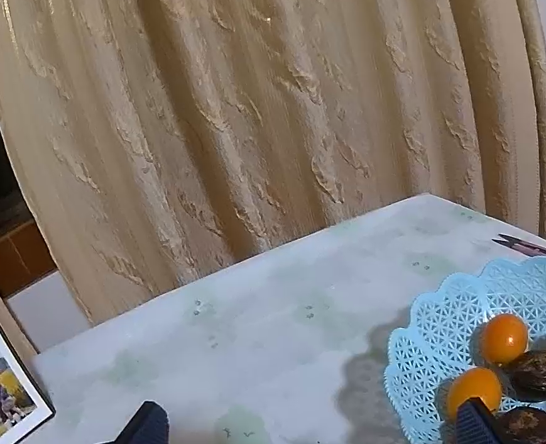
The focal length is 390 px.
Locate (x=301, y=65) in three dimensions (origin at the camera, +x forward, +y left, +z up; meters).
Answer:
(0.613, -0.041, 0.265)

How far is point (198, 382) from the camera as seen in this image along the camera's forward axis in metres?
0.336

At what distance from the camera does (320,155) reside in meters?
0.675

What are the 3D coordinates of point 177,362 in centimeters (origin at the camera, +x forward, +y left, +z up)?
(37.6, 10.2, -14.2)

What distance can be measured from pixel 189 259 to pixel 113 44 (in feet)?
1.237

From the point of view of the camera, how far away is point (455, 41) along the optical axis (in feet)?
2.297

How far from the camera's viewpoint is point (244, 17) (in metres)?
0.632

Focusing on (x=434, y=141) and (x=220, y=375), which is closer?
(x=220, y=375)

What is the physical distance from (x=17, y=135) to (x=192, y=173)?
33.8cm

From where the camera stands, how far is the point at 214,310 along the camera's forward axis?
44.4cm

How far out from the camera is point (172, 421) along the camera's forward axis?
29.9cm

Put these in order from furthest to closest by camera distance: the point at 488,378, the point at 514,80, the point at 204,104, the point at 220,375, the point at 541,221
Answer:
the point at 541,221 > the point at 514,80 > the point at 204,104 > the point at 220,375 > the point at 488,378

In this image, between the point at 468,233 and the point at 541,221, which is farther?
the point at 541,221

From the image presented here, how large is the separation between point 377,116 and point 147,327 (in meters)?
0.613

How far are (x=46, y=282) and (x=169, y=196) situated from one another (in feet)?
1.140

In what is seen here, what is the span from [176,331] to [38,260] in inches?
17.43

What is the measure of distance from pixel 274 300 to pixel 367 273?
10.9 centimetres

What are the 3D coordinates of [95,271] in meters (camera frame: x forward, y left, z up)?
(0.662, 0.332, -0.080)

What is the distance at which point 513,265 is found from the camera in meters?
0.270

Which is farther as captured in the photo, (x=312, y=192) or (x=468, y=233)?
(x=312, y=192)

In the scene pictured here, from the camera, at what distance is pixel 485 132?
814 mm

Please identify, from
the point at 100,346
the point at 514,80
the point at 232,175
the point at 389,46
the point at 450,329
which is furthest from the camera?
the point at 514,80

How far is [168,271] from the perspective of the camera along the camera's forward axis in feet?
2.137
